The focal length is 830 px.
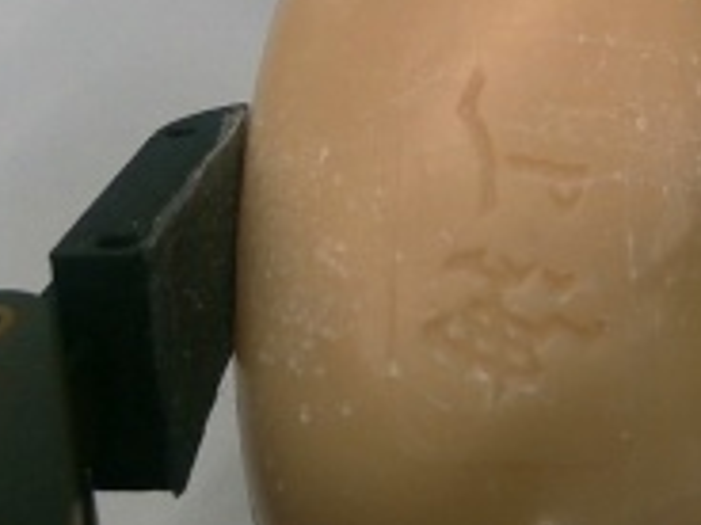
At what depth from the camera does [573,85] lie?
8.2 cm

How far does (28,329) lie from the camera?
0.076m

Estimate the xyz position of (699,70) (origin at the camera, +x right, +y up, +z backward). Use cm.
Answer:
(3.9, 2.1, -8.7)

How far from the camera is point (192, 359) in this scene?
8.6cm

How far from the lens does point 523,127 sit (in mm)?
80

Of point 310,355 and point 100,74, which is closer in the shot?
point 310,355

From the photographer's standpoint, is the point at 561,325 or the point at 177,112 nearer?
the point at 561,325

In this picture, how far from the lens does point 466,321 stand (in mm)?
78

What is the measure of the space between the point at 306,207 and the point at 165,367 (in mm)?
20

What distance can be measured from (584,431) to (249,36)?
0.454 feet

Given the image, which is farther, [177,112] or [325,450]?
[177,112]

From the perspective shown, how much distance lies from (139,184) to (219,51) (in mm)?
112

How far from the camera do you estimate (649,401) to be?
7.8cm

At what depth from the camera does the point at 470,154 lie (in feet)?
0.263

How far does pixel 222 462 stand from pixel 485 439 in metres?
0.108

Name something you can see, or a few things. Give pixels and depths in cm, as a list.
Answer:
- soap (500,283): 7.8 cm

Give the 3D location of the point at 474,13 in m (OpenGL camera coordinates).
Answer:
(0.013, 0.026, -0.084)

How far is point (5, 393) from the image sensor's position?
0.068m
